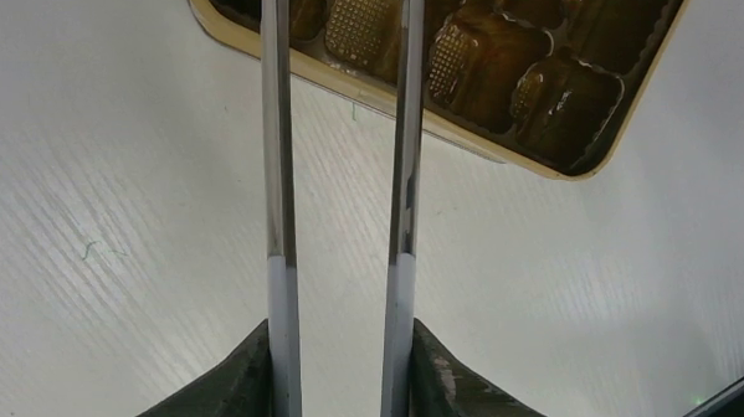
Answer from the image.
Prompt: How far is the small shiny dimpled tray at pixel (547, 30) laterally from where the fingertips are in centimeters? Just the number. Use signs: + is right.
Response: +7.9

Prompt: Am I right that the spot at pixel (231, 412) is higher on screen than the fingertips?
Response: no

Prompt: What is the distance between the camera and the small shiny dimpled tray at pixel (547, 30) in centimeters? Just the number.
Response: 20.4

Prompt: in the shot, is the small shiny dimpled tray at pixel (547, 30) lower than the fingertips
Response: no

